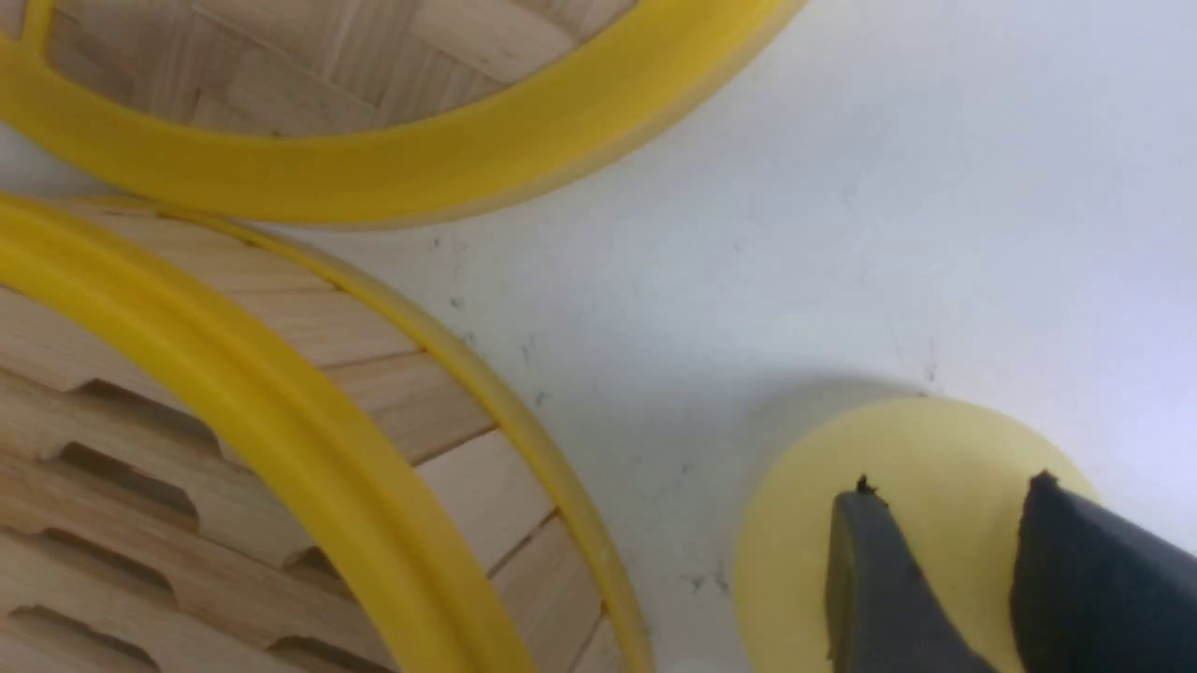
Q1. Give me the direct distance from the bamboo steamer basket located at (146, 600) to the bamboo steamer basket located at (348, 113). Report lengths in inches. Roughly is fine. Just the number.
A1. 4

